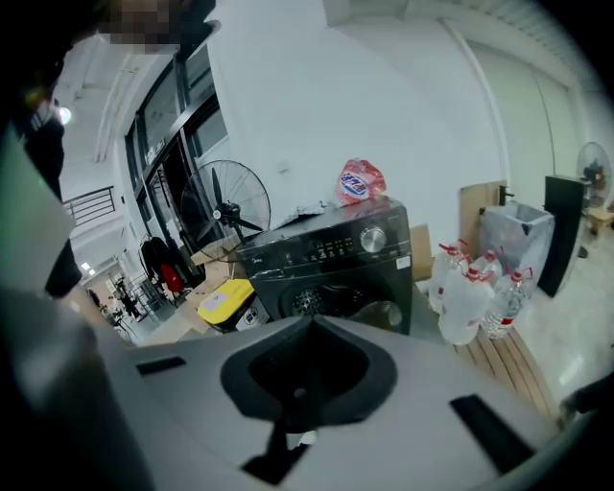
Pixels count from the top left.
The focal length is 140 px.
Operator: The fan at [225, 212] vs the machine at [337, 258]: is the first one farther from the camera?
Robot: Yep
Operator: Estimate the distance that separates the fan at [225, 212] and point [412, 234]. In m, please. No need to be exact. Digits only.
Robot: 1.46
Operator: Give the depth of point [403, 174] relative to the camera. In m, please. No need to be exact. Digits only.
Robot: 0.90
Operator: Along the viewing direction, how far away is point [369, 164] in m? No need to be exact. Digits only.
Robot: 0.54
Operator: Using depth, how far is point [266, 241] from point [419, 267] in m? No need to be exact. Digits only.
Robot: 1.26
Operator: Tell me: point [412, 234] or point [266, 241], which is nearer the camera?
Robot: point [266, 241]
